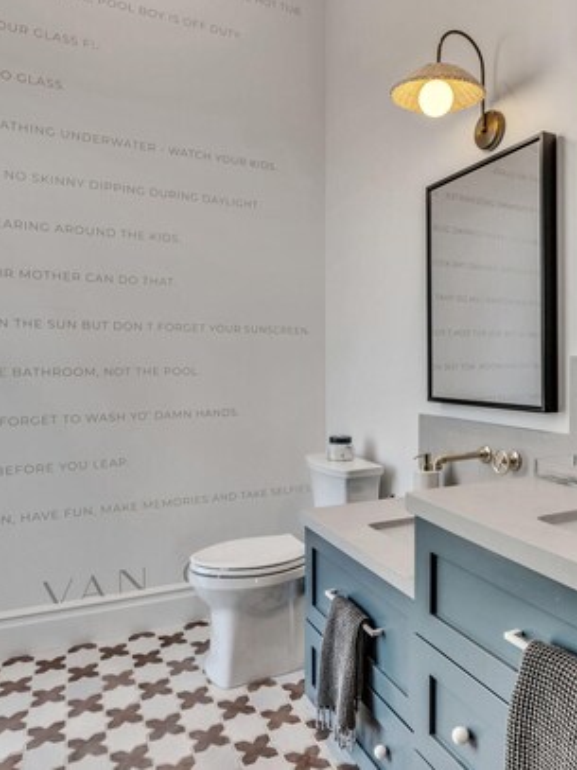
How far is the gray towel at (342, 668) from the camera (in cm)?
151.5
